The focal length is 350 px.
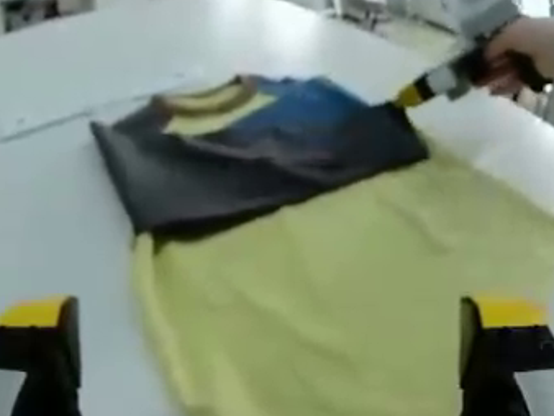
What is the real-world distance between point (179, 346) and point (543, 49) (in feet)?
1.199

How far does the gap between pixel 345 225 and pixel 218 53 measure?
1.286 feet

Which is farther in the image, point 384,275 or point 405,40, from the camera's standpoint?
point 405,40

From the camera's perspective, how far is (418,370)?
185 millimetres

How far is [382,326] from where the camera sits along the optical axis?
0.208m

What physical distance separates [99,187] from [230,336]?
0.175m

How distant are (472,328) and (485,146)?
0.370 m

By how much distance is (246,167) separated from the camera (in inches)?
11.86

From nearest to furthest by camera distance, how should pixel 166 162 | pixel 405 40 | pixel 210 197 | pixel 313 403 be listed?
pixel 313 403
pixel 210 197
pixel 166 162
pixel 405 40

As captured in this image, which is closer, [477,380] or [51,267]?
[477,380]

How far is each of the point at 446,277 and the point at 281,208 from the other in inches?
5.53

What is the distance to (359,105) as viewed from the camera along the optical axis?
39.8 centimetres

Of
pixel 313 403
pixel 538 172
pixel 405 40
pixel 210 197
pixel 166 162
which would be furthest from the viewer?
pixel 405 40

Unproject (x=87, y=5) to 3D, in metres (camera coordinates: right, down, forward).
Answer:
(-1.347, -1.378, 1.877)

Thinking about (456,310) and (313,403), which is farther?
(456,310)

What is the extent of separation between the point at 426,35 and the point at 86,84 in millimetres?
4019

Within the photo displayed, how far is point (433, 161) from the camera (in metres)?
0.343

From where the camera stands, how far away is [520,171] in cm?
34.8

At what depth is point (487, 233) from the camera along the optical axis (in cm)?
27.1

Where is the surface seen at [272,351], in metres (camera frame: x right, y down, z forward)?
(-0.002, 0.084, 0.192)

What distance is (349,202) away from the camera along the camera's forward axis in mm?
289

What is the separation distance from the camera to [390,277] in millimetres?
236

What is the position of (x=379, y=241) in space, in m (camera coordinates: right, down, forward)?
(0.078, 0.027, 0.260)
